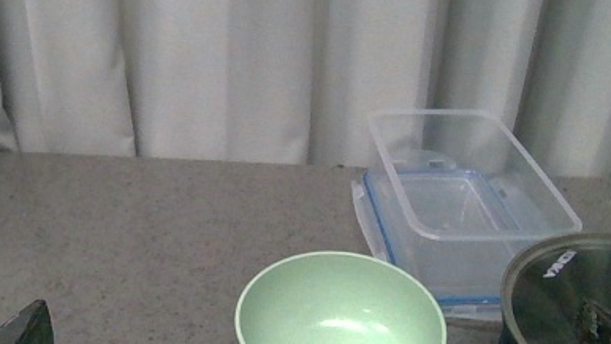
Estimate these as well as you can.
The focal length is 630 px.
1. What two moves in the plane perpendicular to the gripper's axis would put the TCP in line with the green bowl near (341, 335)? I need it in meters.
It's 0.058 m to the right and 0.255 m down in the gripper's frame.
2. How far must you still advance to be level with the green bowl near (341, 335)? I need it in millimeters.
About 256 mm.
